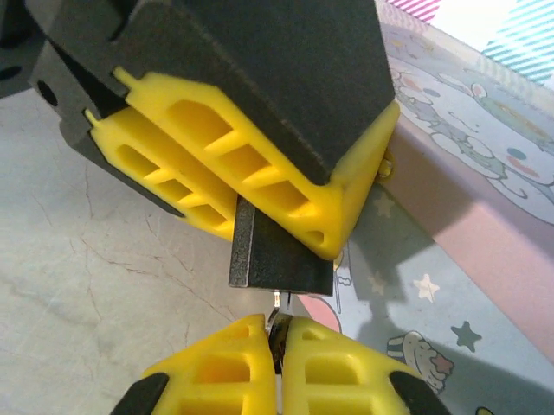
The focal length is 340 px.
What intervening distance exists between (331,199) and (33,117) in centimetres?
20.7

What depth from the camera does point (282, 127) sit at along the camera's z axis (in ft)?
0.175

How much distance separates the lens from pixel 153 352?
0.127 meters

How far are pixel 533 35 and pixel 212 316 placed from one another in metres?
0.503

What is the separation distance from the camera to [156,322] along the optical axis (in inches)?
5.27

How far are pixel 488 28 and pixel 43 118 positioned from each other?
1.688 ft

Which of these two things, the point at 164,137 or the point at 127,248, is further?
the point at 127,248

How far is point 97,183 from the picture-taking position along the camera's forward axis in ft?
0.569

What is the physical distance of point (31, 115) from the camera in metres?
0.198

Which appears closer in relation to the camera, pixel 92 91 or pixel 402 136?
pixel 92 91

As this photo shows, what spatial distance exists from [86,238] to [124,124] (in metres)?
0.105

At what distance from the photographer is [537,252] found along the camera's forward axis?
67 millimetres

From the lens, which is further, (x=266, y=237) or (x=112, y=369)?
(x=112, y=369)

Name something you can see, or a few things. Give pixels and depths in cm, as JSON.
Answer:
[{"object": "padlock", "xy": [279, 259], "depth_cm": 8.0}, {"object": "slim metal key", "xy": [277, 322], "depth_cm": 8.4}, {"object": "pastel-blue cartoon tin", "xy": [485, 216], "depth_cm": 7.3}]

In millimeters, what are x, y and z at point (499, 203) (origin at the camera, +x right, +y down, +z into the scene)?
(50, -1, 75)

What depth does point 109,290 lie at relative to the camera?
0.139m

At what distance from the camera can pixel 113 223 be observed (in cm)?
16.0

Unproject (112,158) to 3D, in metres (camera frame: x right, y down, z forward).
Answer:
(-0.037, -0.012, 0.078)
